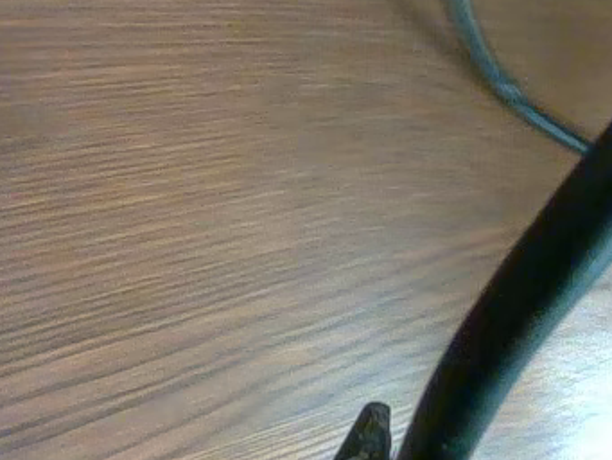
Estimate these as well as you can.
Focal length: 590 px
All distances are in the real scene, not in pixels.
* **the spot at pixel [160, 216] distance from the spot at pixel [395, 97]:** 3.0 in.
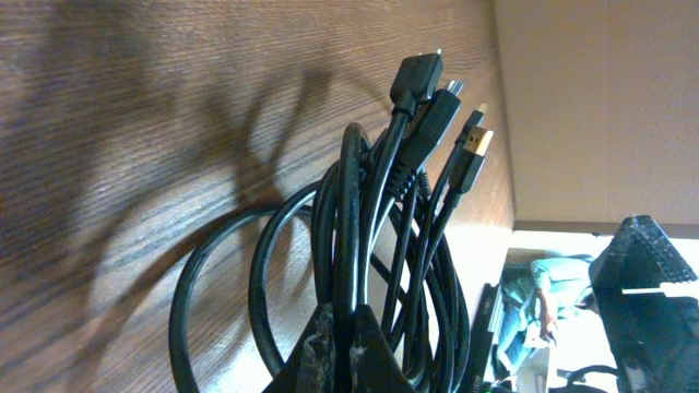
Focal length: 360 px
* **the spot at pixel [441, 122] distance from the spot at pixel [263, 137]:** 3.3 in.
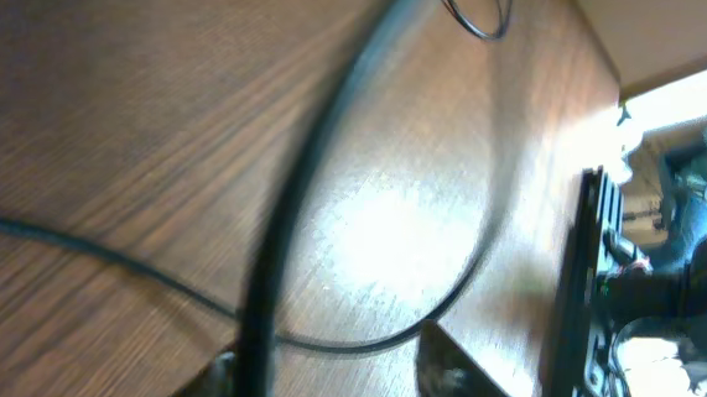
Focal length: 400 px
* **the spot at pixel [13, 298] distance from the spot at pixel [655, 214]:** 99.4 in.
